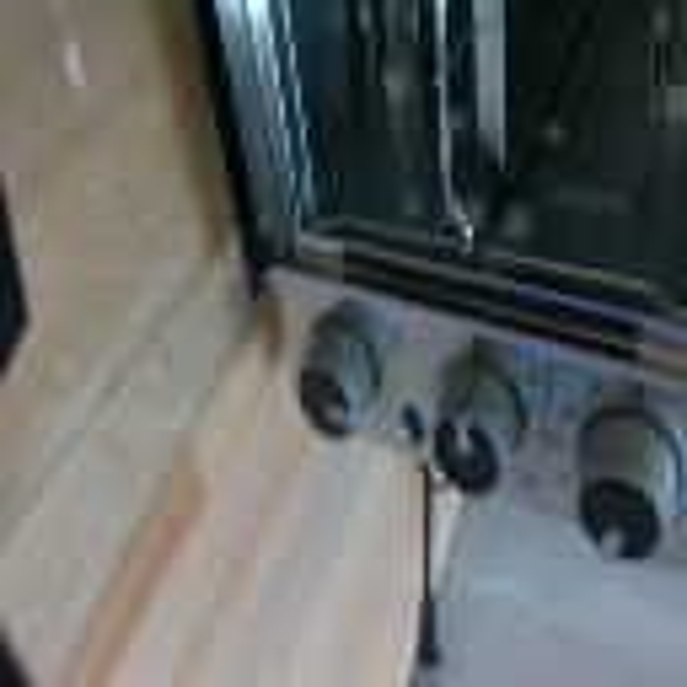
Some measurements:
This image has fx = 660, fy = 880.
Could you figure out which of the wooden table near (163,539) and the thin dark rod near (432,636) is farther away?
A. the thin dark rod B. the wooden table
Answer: A
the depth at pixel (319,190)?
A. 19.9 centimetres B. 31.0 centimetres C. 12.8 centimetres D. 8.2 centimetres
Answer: B
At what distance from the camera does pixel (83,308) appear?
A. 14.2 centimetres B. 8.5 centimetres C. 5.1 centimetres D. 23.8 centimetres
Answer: D
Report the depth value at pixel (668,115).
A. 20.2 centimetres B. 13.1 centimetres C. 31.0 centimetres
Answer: C
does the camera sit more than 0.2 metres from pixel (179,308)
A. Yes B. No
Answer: A
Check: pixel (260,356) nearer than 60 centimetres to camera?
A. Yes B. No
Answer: A
